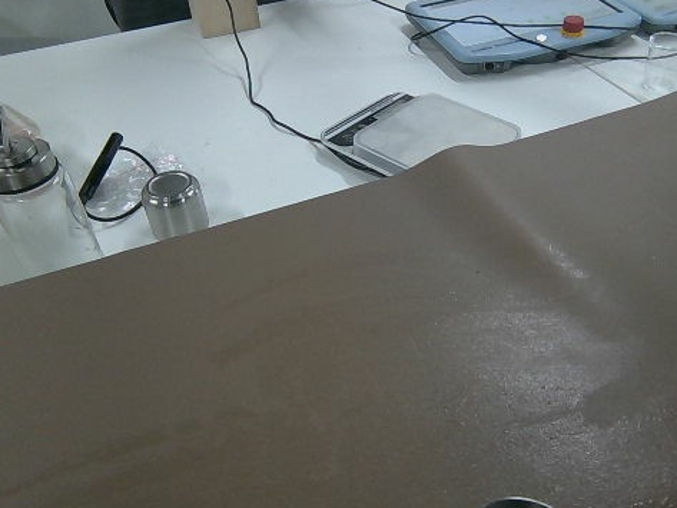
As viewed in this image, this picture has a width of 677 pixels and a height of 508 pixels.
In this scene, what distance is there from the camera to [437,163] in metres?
0.558

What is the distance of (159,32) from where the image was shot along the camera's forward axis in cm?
108.0

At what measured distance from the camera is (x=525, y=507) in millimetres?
219

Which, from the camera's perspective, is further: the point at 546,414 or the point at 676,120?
the point at 676,120

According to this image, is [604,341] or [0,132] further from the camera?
[0,132]

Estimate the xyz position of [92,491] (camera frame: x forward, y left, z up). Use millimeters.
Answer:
(366, 130, -126)

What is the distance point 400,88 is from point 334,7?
1.002ft

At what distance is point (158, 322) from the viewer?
1.489 ft

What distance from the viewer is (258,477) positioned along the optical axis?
36.4 centimetres

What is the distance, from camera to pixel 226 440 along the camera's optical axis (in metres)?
0.383

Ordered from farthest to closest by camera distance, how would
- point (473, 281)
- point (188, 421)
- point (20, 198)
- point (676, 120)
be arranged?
point (676, 120), point (20, 198), point (473, 281), point (188, 421)

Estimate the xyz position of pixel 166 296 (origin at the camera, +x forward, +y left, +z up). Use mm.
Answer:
(472, 119, -30)

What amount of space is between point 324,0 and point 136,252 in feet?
2.561

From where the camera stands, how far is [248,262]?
492mm

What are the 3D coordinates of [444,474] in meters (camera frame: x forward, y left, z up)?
(0.356, -0.056, -0.117)

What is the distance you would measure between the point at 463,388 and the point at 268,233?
198 mm

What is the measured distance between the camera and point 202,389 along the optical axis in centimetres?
41.0

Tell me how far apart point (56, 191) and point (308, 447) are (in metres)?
0.291

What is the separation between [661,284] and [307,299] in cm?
24.4

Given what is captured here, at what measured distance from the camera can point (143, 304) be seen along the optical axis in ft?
1.537

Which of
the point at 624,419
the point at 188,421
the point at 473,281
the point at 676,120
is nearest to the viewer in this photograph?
the point at 624,419

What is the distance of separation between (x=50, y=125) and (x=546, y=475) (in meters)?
0.770
